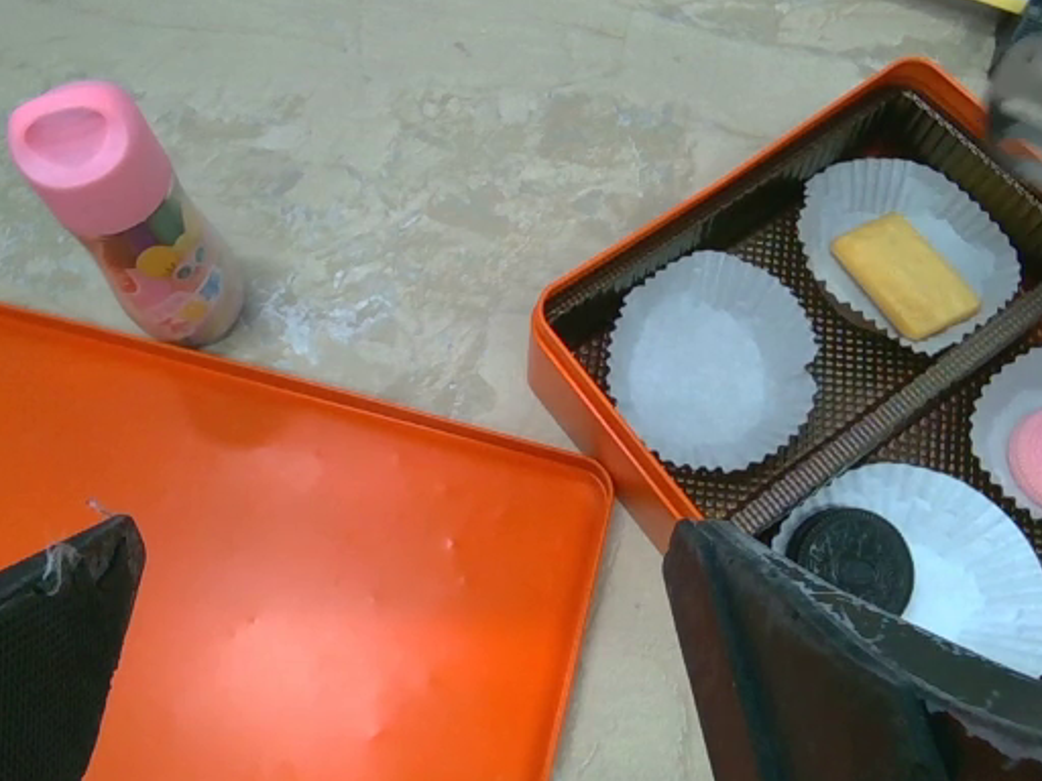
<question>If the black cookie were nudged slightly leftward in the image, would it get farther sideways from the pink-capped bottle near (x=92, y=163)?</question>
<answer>No.</answer>
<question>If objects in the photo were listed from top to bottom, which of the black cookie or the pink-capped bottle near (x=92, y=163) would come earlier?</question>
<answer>The pink-capped bottle.</answer>
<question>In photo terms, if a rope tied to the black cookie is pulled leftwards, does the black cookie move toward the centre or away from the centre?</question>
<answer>Toward the centre.</answer>
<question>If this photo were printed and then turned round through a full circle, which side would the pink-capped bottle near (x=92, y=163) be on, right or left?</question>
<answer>Left.</answer>
